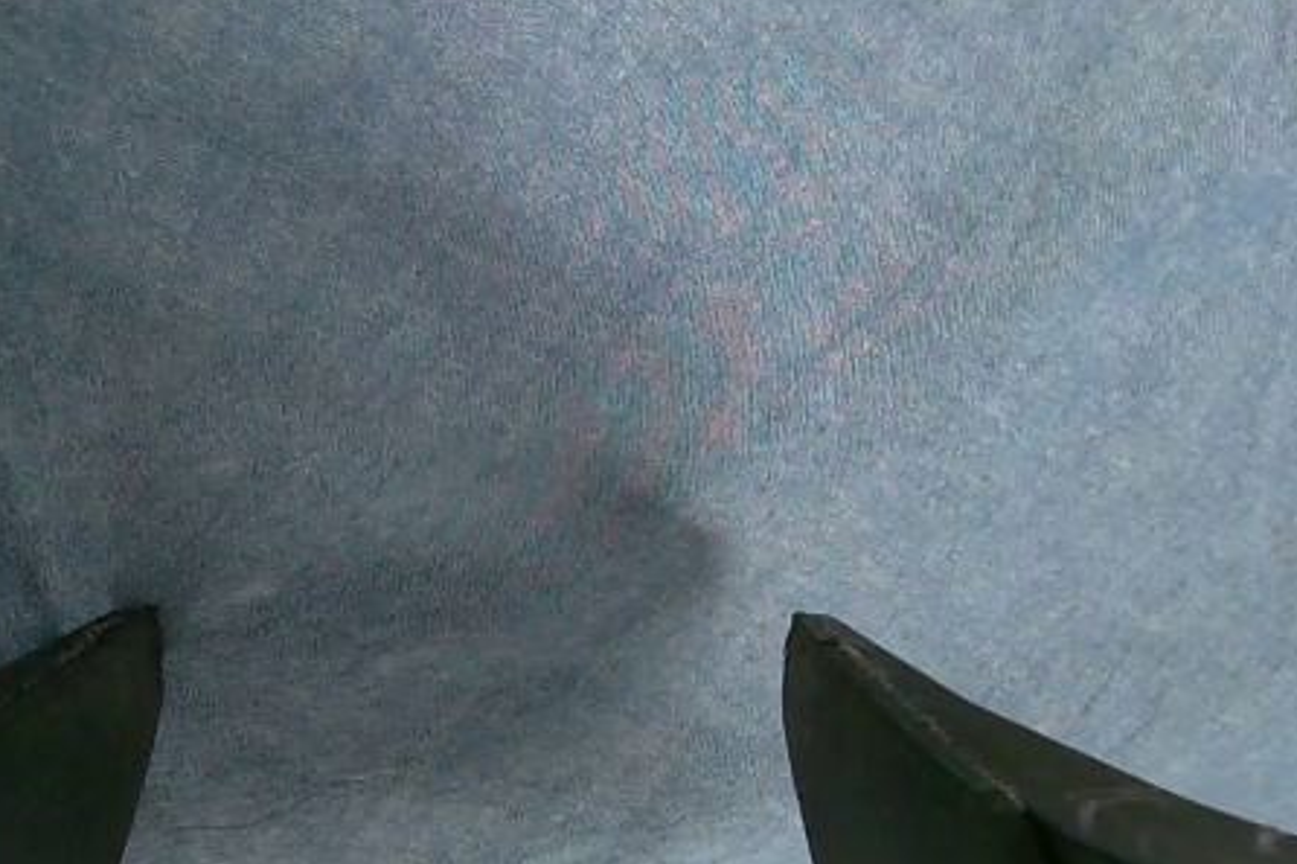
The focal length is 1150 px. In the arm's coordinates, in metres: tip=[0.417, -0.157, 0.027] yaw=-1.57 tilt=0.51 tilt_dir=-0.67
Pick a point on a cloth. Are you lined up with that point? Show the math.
Cloth: pixel (478, 251)
Where the gripper would land: (445, 603)
Offset right in the image ≈ 0.005 m
Offset up in the image ≈ 0.049 m
Image right, in the arm's axes = (cos(yaw), sin(yaw)) = (cos(-1.57), sin(-1.57)) = (0.001, -1.000)
Image up, in the arm's axes = (-sin(yaw), cos(yaw)) = (1.000, 0.001)
Move = offset right * image right + offset up * image up = 0.005 * (0.001, -1.000) + 0.049 * (1.000, 0.001) = (0.049, -0.005) m
Goal = tip + move = (0.417, -0.157) + (0.049, -0.005) = (0.466, -0.162) m
Distance to move = sqrt(0.049^2 + (-0.005)^2) = 0.049 m
Lined up (within 0.02 m)? 0.049 >= 0.02, so no
